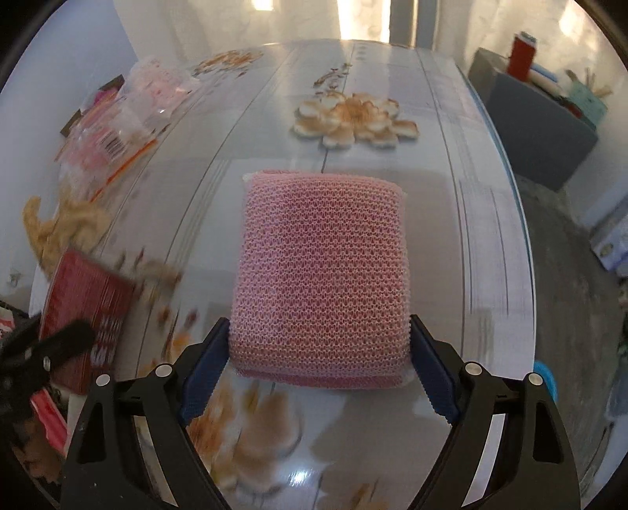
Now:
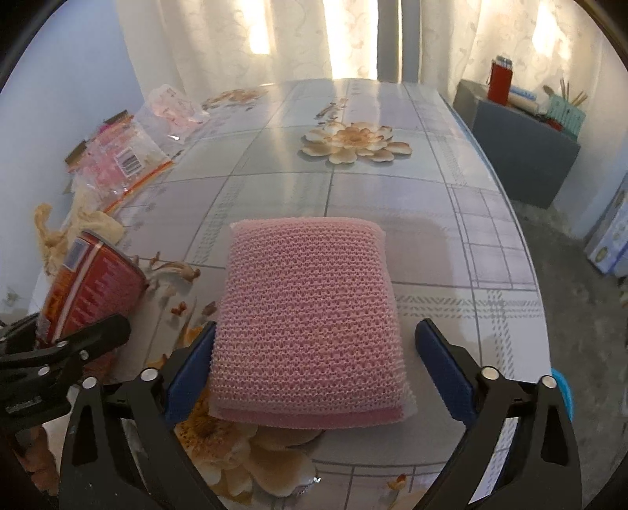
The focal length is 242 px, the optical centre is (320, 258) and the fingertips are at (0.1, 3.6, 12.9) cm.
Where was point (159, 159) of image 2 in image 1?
[143, 138]
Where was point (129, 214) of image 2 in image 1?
[114, 203]
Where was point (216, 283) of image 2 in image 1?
[198, 288]
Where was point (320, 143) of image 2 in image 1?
[314, 119]
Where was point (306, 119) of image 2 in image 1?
[302, 88]
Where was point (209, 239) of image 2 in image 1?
[191, 235]
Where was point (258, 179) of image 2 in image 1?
[243, 164]
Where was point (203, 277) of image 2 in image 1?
[185, 280]
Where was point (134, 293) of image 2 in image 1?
[122, 294]
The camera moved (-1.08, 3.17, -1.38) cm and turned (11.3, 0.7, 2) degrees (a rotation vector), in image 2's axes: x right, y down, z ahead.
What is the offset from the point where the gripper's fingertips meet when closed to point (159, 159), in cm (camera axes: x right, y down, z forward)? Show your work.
In image 1: (143, 138)
Lens distortion: too large to triangulate
Depth by eye ≈ 22.5 cm
Right of the camera ≈ -19.4 cm
Down from the camera ≈ -12.0 cm
From the fingertips = (right, down, depth) - fingertips = (-19.4, -12.0, 22.5) - (0.1, 3.6, 12.9) = (-19.5, -15.6, 9.6) cm
Would closing now pinch that exact spot? no
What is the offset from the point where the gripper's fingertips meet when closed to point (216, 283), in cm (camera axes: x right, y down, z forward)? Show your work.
In image 1: (198, 288)
Lens distortion: large, but it has little effect on this depth
Corrected for the turn = (198, 288) rotated by (-11.3, -0.7, -2) degrees = (190, 343)
Shift in y = 343 - 283 = 60 px
Pixels from centre = 343 - 258 = 85 px
Depth = (focal length · move down - pixels from centre · move ahead) / shift = (242 · 3.17 - 85 · (-1.38)) / 60 = (767.14 - (-117.3)) / 60 = 884.44 / 60 = 14.7 cm
Right of the camera ≈ -6.8 cm
Down from the camera ≈ 1.6 cm
From the fingertips = (right, down, depth) - fingertips = (-6.8, 1.6, 14.7) - (0.1, 3.6, 12.9) = (-6.9, -2.0, 1.8) cm
Would closing now pinch that exact spot? no
